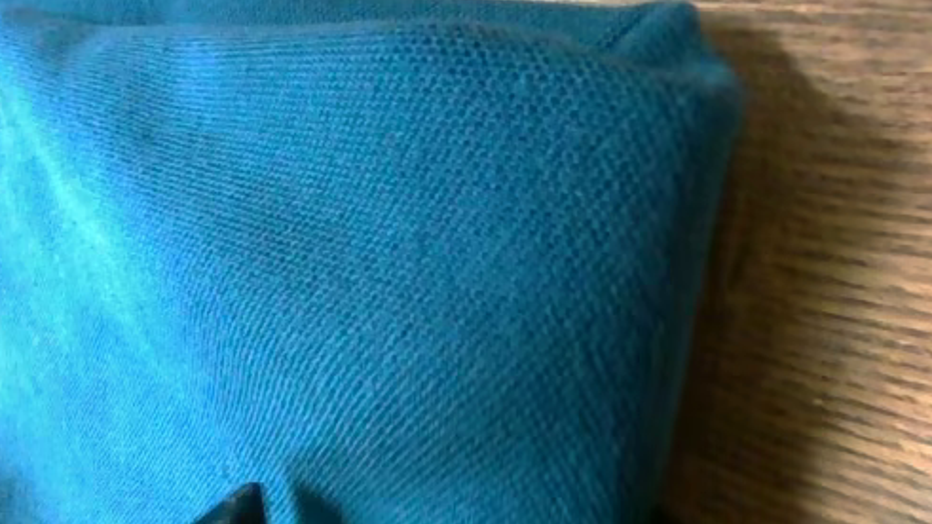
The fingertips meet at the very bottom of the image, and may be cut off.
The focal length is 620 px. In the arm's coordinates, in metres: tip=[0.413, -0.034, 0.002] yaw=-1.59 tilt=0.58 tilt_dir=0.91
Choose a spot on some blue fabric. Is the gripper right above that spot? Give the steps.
Blue fabric: pixel (281, 224)
Where the gripper would land: (450, 516)
Gap right in the picture ~ -0.022 m
Gap up in the picture ~ 0.045 m
Picture right, in the arm's axes = (cos(yaw), sin(yaw)) = (cos(-1.59), sin(-1.59)) = (-0.019, -1.000)
Picture up, in the arm's axes = (-sin(yaw), cos(yaw)) = (1.000, -0.019)
Move = gap right * picture right + gap up * picture up = -0.022 * (-0.019, -1.000) + 0.045 * (1.000, -0.019) = (0.045, 0.021) m
New position = tip + move = (0.413, -0.034) + (0.045, 0.021) = (0.458, -0.013) m
Length of the move = sqrt(0.045**2 + 0.021**2) = 0.050 m
Lined up (within 0.02 m)? 0.050 >= 0.02, so no
